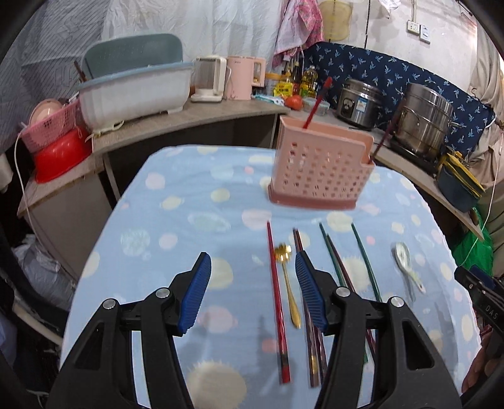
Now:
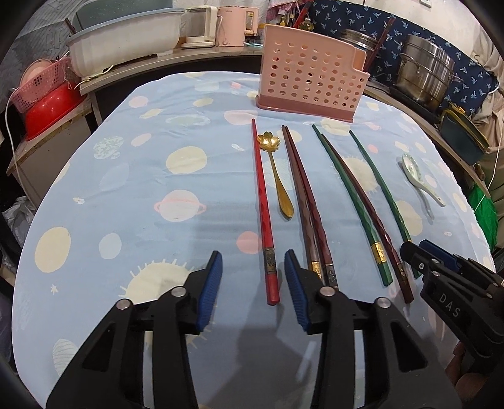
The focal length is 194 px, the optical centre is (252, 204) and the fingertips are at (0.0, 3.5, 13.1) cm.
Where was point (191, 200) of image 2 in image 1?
[226, 315]
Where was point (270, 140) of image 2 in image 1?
[284, 255]
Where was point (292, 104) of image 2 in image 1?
[303, 200]
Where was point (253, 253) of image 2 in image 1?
[272, 353]
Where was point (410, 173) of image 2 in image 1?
[400, 261]
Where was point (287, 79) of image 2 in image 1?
[300, 179]
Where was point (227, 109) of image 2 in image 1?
[244, 207]
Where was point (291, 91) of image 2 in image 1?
[302, 189]
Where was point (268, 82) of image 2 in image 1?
[282, 181]
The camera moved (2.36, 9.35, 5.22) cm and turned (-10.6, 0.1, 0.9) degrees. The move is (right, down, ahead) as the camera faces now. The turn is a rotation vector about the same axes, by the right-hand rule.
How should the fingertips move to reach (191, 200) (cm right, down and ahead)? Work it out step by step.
Match in image 1: (226, 315)
Lens distortion: too large to triangulate
Depth ≈ 16.4 cm
Right of the camera = (x - centre x) * depth / focal length = (191 - 252) * 16.4 / 194 = -5.2 cm
Down from the camera = (y - centre y) * depth / focal length = (200 - 204) * 16.4 / 194 = -0.3 cm
Offset = (right, down, depth) - fingertips = (-5.2, -0.3, 16.4) - (0.0, 3.5, 13.1) = (-5.2, -3.8, 3.3) cm
Between the fingers? no
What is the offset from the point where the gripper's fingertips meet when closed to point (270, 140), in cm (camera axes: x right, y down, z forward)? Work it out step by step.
Match in image 1: (284, 255)
Lens distortion: small
Without the rotation = (284, 255) rotated by (10.6, -0.1, -0.9) degrees = (283, 218)
Disparity in y = 218 - 140 = 78 px
Pixels from centre = 218 - 204 = 14 px
Depth = (focal length * move down - pixels from centre * move ahead) / disparity = (194 * 9.35 - 14 * 5.22) / 78 = (1813.9 - 73.08) / 78 = 1740.82 / 78 = 22.3 cm
Right of the camera ≈ 2.2 cm
Down from the camera ≈ -7.6 cm
Offset = (right, down, depth) - fingertips = (2.2, -7.6, 22.3) - (0.0, 3.5, 13.1) = (2.2, -11.1, 9.2) cm
Between the fingers? no
